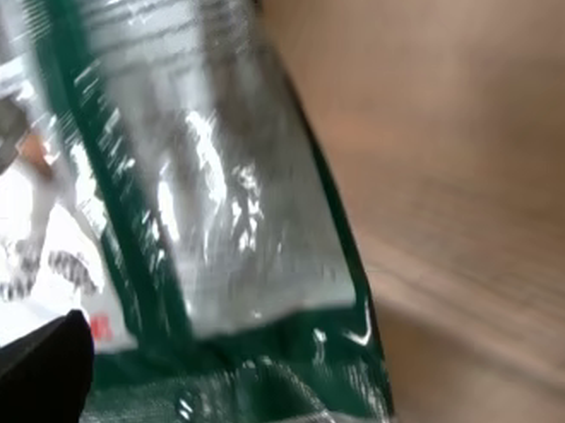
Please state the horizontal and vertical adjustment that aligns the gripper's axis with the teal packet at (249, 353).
Left 0.030 meters, down 0.045 meters.
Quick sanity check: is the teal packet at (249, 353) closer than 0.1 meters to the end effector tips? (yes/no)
Yes.
